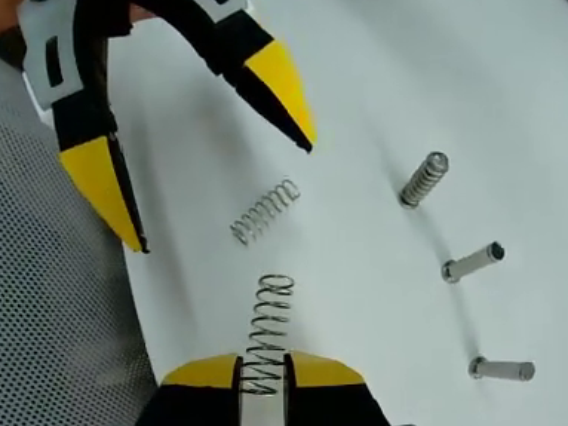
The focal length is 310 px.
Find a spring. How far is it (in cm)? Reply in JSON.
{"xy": [255, 220], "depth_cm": 21.1}
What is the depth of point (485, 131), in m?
0.23
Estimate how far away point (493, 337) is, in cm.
16.4
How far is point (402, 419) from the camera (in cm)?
15.4
